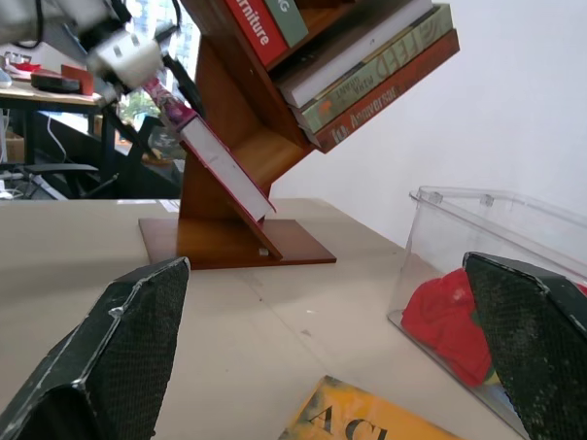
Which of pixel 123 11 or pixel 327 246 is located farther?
pixel 327 246

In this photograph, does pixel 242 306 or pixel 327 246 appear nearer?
pixel 242 306

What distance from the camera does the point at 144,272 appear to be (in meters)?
0.083

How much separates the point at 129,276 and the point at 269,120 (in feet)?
1.848

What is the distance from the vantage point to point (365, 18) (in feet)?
1.688

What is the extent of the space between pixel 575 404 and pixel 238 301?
44.0 centimetres

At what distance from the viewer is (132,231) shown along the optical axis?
60.3cm

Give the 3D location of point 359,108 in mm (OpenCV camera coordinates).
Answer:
(88, -150, 516)

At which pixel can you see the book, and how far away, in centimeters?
(224,167), 43.4 centimeters

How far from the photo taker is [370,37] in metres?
0.493

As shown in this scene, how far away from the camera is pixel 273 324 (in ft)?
1.481

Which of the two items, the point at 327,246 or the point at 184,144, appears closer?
the point at 184,144

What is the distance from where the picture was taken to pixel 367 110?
1.716 feet

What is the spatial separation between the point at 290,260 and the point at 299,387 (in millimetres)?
253

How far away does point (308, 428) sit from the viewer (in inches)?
11.93

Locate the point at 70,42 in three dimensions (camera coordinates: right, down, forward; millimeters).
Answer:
(-247, -197, 419)

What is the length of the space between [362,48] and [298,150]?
0.159m

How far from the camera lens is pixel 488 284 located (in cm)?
9.1
